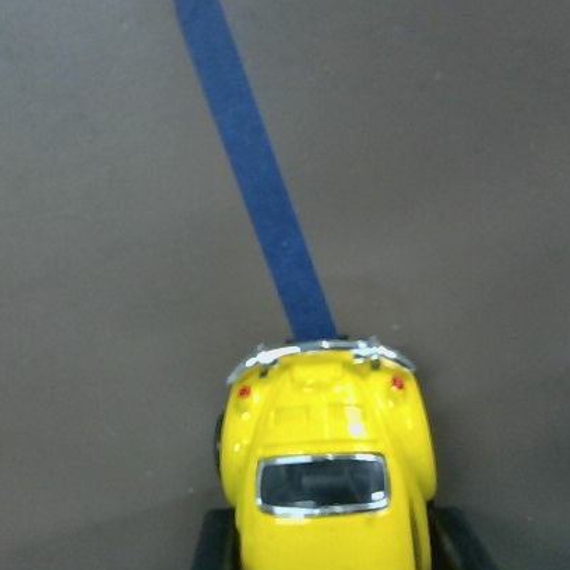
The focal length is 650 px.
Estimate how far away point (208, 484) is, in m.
0.17
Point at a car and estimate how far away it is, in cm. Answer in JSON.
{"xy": [327, 458], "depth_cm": 12.8}
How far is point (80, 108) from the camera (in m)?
0.15
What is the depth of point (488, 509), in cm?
15.8
